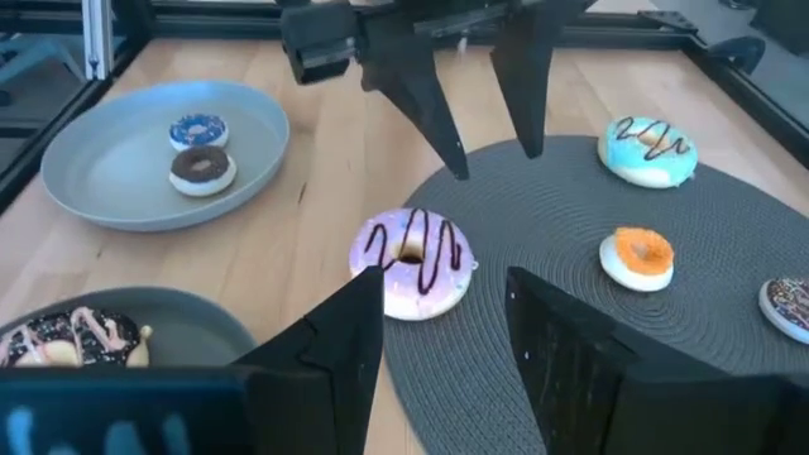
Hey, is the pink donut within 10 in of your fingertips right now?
Yes.
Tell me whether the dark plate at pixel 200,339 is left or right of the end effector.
left
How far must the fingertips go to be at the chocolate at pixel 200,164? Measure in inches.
11.5
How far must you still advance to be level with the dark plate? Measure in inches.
4.4
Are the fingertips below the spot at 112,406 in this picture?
No.
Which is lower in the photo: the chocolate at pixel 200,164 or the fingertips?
The fingertips.
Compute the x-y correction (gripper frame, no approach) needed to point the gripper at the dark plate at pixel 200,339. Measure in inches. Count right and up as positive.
-5.2, -3.7
